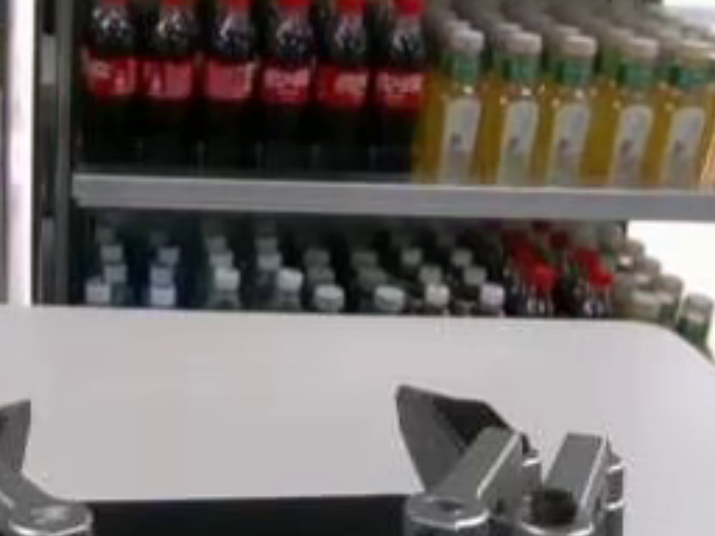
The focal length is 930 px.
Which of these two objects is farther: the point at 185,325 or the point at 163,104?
the point at 163,104

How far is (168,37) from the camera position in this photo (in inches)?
41.91

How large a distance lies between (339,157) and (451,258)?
277mm

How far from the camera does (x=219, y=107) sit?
1.106 meters

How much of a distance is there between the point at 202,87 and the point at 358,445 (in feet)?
2.322

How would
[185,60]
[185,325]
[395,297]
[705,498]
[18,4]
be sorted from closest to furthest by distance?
[705,498]
[185,325]
[18,4]
[185,60]
[395,297]

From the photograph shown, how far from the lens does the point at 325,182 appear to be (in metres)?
1.141

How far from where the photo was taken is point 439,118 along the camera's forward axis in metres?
1.173

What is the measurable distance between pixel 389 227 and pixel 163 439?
1.005m

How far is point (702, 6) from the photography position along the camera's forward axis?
1.591m

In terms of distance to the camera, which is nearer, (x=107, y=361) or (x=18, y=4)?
(x=107, y=361)

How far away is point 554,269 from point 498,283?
3.10 inches

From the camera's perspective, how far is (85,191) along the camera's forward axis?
3.496 ft

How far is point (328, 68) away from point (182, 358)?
2.103ft

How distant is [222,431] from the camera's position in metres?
0.490

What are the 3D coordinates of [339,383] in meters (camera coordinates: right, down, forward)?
(-0.013, 0.067, 0.553)

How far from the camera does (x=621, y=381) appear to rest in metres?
0.610

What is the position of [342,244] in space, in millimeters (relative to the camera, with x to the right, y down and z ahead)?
(-29, -36, 1383)

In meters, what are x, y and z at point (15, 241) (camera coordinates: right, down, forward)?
(-0.375, -0.028, 0.969)

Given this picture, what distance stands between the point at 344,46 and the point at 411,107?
0.116 metres

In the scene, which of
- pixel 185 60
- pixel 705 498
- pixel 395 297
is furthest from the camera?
pixel 395 297

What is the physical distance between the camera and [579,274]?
1.297 meters

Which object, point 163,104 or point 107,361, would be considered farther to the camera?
point 163,104
